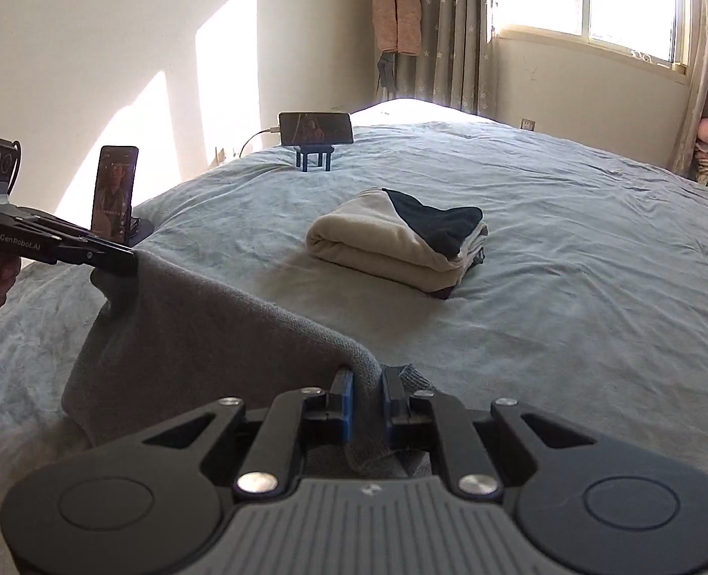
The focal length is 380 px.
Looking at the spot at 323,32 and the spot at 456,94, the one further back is the spot at 456,94.
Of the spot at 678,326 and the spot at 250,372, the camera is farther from the spot at 678,326.
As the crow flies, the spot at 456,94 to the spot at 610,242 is 193 centimetres.
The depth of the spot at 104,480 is 5 centimetres.
